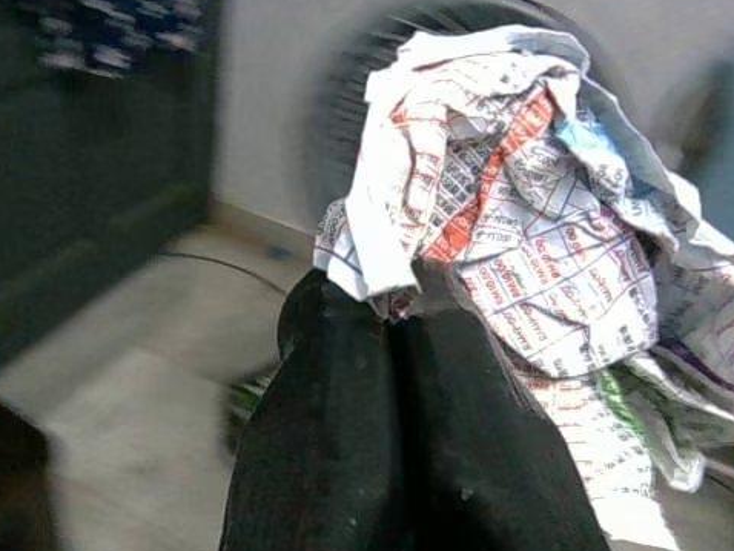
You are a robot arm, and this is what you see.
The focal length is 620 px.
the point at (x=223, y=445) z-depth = 40 inches
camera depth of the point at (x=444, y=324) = 3 inches
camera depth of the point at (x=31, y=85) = 36 inches
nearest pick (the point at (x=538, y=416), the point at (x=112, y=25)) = The point at (x=538, y=416)
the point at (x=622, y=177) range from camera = 5 inches
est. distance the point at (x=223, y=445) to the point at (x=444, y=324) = 40 inches
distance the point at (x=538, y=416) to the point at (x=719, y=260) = 3 inches
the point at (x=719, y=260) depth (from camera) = 5 inches
